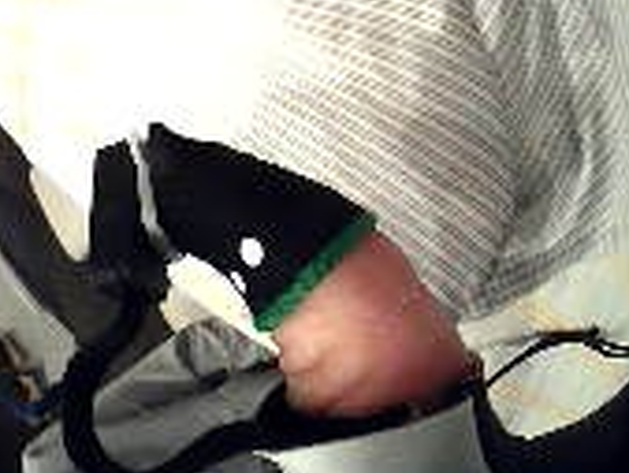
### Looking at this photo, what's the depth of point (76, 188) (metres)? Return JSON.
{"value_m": 0.231}

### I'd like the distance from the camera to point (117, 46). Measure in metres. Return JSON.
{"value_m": 0.150}

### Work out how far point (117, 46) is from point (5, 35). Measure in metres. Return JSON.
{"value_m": 0.310}

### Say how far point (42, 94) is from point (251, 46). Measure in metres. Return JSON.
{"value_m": 0.276}

